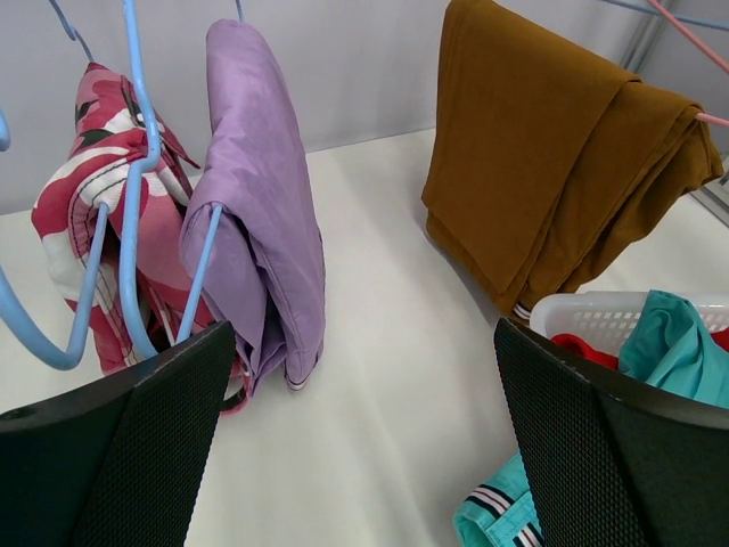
Determine whether the spot at pixel (469, 76) is positioned at a distance of less than 0.2 m from the camera. No.
Depth check: which is nearer the camera, the spot at pixel (14, 258) or the spot at pixel (589, 37)? It's the spot at pixel (14, 258).
How far are the spot at pixel (14, 258) and the spot at pixel (451, 207) from each other? The distance is about 0.577 m.
Which lies at a shorter distance from the camera: the spot at pixel (311, 235) or the spot at pixel (451, 207)? The spot at pixel (311, 235) is closest.
I'm trying to figure out if the spot at pixel (689, 390) or the spot at pixel (606, 337) is closer to the camera. Which? I'd say the spot at pixel (689, 390).
How far does the spot at pixel (589, 37) sit from the spot at pixel (606, 337)? I get 0.610 m.
The spot at pixel (689, 390) from the spot at pixel (469, 76), distance? It's about 0.342 m.
